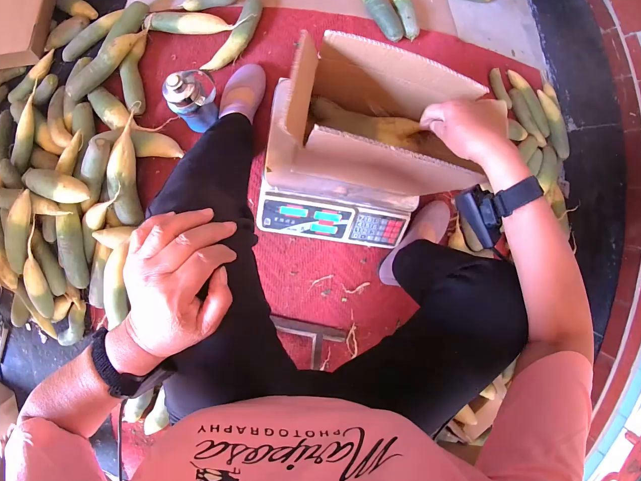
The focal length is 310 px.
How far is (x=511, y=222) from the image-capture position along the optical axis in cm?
27.6

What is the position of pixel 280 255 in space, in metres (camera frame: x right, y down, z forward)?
(-0.092, 0.036, 0.707)

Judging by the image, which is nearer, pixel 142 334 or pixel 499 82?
pixel 142 334

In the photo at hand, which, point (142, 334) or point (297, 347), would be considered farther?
point (297, 347)

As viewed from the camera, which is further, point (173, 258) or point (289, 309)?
point (289, 309)

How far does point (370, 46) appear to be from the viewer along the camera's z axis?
338mm

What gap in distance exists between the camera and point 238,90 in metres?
0.573

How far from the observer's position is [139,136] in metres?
0.559

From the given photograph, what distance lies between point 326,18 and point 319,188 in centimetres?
45.8

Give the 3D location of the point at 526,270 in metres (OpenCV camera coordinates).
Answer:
(0.213, 0.030, 0.264)

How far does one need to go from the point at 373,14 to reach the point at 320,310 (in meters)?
0.762

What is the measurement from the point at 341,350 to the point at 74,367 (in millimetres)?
647

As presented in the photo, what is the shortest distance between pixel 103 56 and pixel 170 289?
0.640 metres

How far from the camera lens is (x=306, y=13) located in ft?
2.030

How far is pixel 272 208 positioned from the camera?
61.9 cm

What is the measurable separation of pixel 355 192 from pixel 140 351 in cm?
48.2

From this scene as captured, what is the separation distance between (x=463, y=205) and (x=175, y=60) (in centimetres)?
69.3

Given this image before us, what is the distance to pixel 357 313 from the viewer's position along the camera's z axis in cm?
76.2

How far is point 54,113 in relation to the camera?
491 mm

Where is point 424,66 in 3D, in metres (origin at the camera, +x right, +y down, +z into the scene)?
(0.147, -0.230, 0.352)

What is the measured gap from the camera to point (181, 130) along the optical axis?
0.576m
